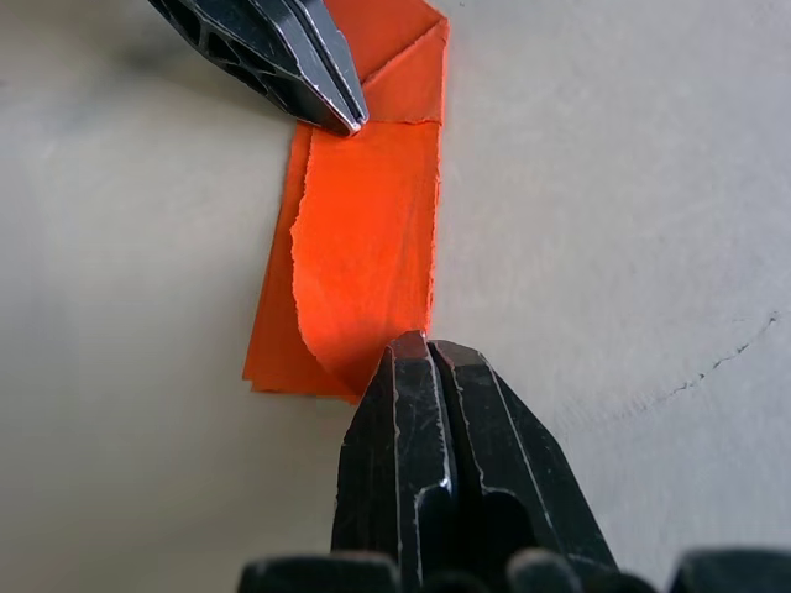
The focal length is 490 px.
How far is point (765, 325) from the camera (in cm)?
11.1
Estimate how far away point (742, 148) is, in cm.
12.7
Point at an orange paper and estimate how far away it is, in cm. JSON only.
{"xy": [350, 272], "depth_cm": 11.7}
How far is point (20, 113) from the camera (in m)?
0.14
